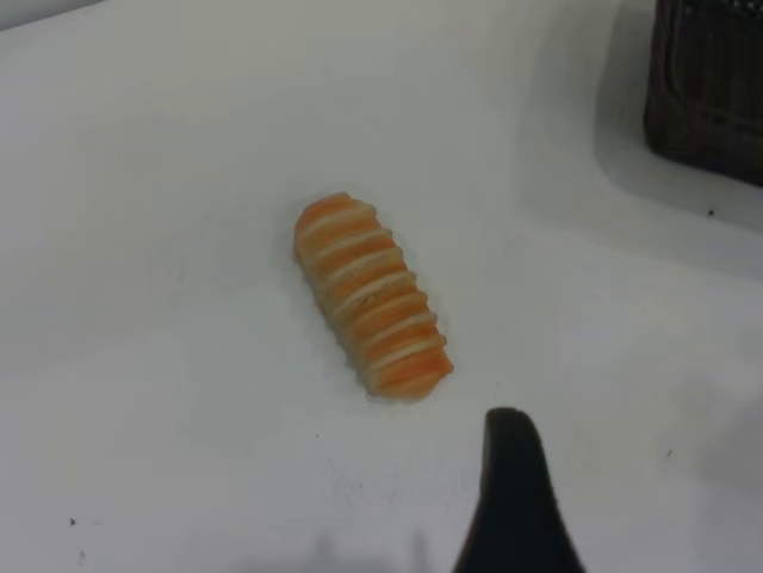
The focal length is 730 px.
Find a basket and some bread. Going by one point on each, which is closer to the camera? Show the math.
Basket: pixel (709, 90), depth ≈ 55.2 cm
Bread: pixel (372, 296), depth ≈ 45.9 cm
Depths: 45.9 < 55.2
Answer: bread
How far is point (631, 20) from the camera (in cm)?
59.1
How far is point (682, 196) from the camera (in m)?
0.542
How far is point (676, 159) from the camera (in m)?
0.548
